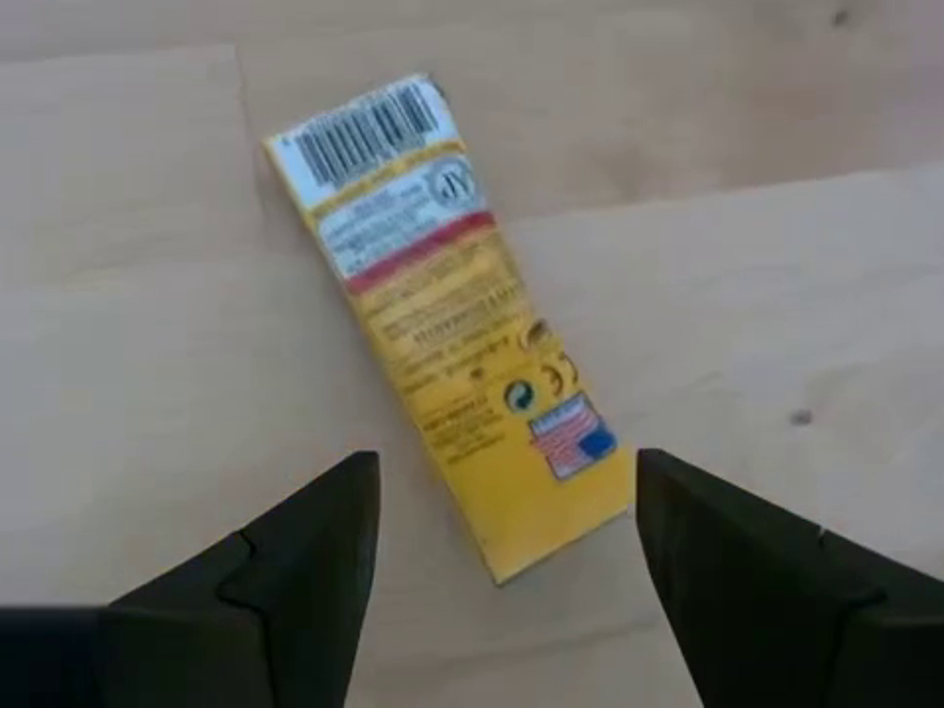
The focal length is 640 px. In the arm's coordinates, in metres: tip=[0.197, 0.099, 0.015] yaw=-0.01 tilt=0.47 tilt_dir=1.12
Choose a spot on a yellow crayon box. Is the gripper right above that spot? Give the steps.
Yellow crayon box: at (531, 461)
Going straight down, the gripper lands at: (476, 463)
Offset right in the picture ≈ 0.011 m
Offset up in the picture ≈ 0.001 m
Picture right, in the arm's axes = (cos(yaw), sin(yaw)) = (cos(-0.01), sin(-0.01)) = (1.000, -0.010)
Picture up, in the arm's axes = (-sin(yaw), cos(yaw)) = (0.010, 1.000)
Move = offset right × picture right + offset up × picture up = 0.011 × (1.000, -0.010) + 0.001 × (0.010, 1.000) = (0.011, 0.001) m
New position = tip + move = (0.197, 0.099) + (0.011, 0.001) = (0.208, 0.100) m
Distance to move = √(0.011² + 0.001²) = 0.011 m
Lined up (within 0.02 m)? 0.011 < 0.02, so yes
